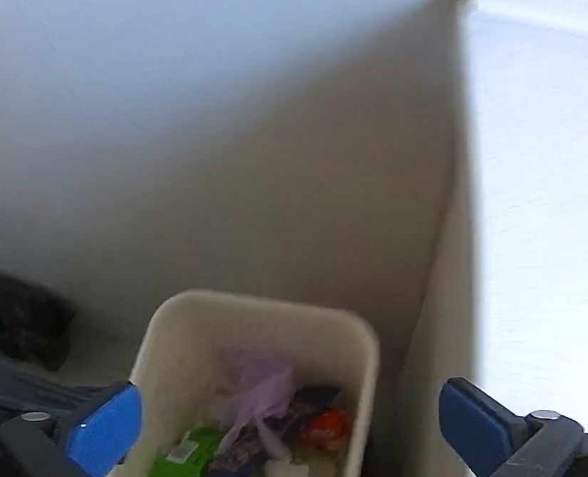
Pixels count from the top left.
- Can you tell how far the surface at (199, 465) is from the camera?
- 47.8 cm or so.
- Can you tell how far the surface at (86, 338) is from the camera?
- 94.5 cm or so.
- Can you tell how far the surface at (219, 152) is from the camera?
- 45.6 cm or so.
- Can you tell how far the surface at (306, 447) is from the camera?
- 55.5 cm or so.
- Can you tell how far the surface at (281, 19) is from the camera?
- 33.4 cm or so.
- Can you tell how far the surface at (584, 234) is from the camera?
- 19.5 cm or so.
